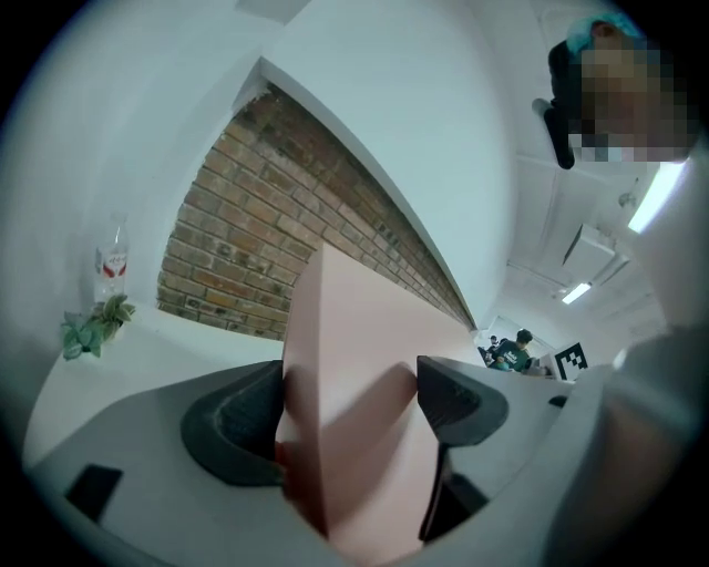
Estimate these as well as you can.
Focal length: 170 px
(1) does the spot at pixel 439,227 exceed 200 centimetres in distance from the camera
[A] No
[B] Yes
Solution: A
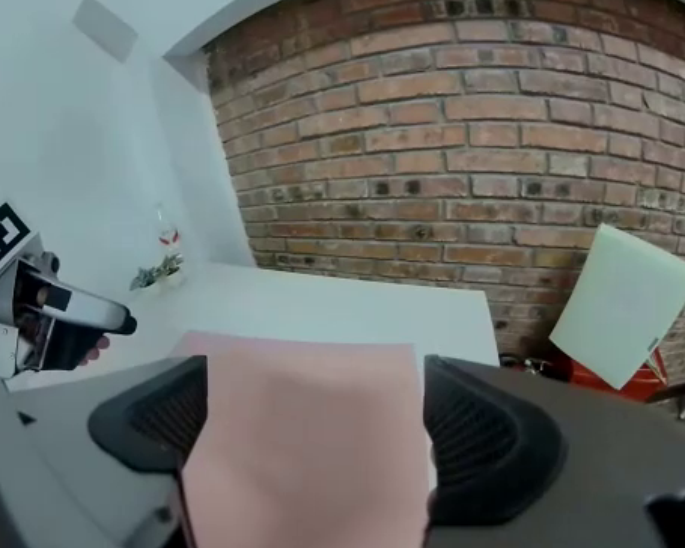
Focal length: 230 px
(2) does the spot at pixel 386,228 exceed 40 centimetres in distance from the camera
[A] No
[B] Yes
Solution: B
